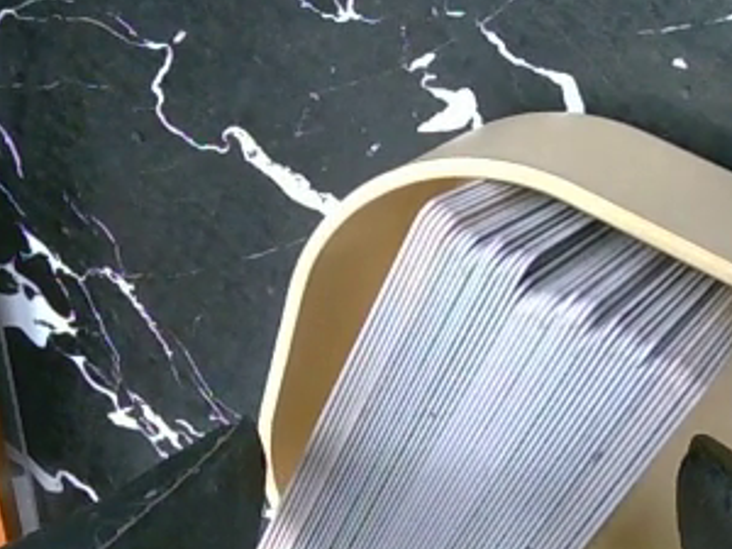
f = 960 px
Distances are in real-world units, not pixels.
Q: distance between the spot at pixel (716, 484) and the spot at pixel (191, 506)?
2.6 inches.

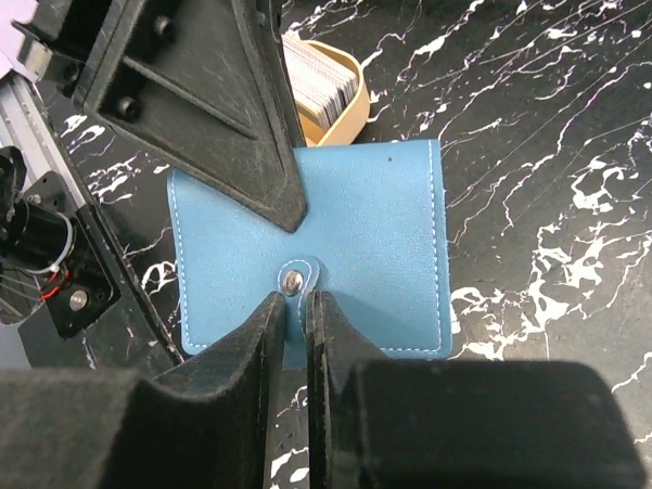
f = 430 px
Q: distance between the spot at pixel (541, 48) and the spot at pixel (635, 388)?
10.5 inches.

